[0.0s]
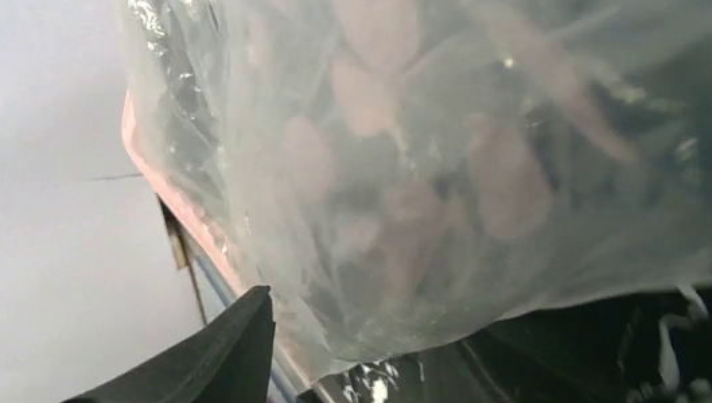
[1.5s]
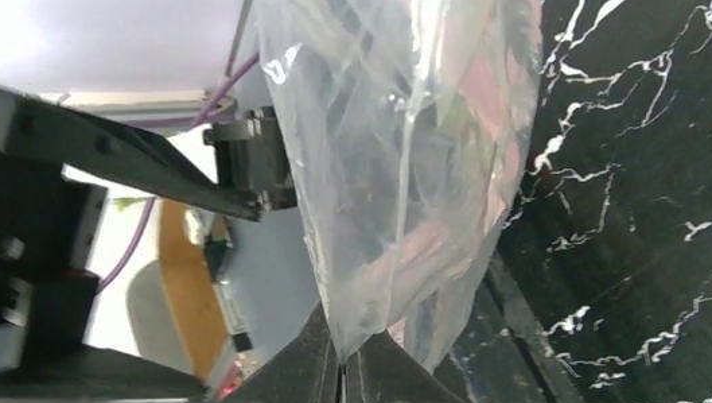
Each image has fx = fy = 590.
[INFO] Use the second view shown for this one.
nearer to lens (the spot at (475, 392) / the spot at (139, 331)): the spot at (475, 392)
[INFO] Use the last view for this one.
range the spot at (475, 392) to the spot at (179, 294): 111.8 cm
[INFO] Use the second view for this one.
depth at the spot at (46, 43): 69.2 cm
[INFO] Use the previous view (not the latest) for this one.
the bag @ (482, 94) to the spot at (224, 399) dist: 6.8 cm
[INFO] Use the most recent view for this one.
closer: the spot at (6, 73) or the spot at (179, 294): the spot at (6, 73)
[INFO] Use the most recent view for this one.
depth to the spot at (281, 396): 7.8 cm
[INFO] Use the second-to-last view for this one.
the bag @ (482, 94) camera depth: 10.6 cm
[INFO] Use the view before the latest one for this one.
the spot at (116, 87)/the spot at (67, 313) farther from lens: the spot at (67, 313)
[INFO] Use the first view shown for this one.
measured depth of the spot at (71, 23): 36.9 cm
